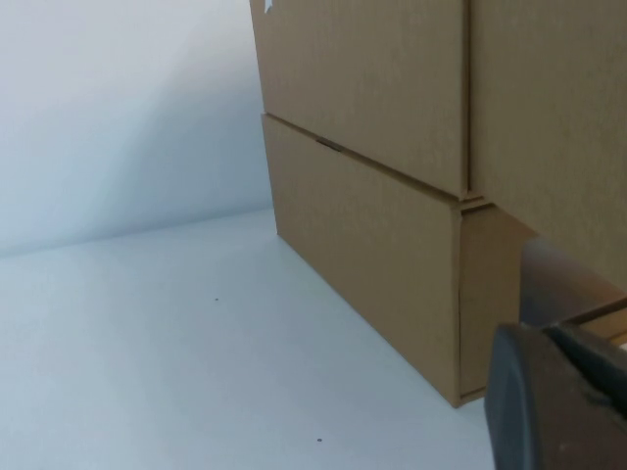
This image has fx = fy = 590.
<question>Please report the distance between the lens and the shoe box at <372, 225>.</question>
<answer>Roughly 16.3 in.</answer>
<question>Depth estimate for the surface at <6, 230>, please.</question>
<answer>Approximately 26.3 in.</answer>
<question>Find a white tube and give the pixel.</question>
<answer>I can't find the white tube in this picture.</answer>
